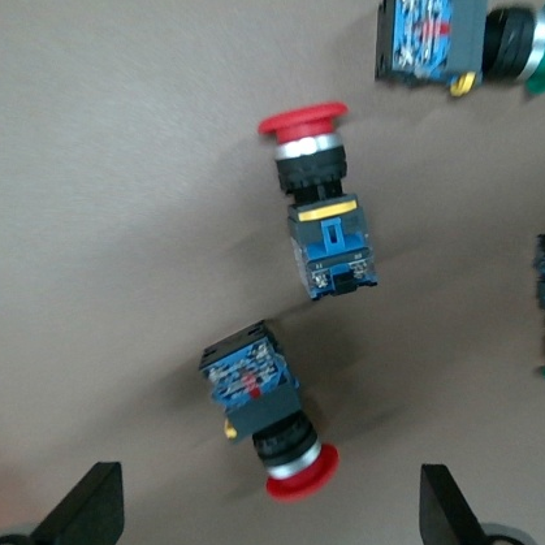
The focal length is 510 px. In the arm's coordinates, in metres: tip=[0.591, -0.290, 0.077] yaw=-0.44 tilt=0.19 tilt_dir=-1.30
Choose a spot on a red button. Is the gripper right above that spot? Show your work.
Red button: at (276, 415)
Where the gripper would land: (263, 395)
Error right in the picture ~ 0.005 m
Error up in the picture ~ -0.010 m
Picture right, in the arm's axes = (cos(yaw), sin(yaw)) = (cos(-0.44), sin(-0.44)) = (0.905, -0.426)
Picture up, in the arm's axes = (-sin(yaw), cos(yaw)) = (0.426, 0.905)
Move = error right * picture right + error up * picture up = 0.005 * (0.905, -0.426) + (-0.010) * (0.426, 0.905) = (0.000, -0.011) m
Goal = tip + move = (0.591, -0.290) + (0.000, -0.011) = (0.591, -0.301) m
Length of the move = sqrt(0.000**2 + (-0.011)**2) = 0.011 m
Lined up (within 0.02 m)? 0.011 < 0.02, so yes
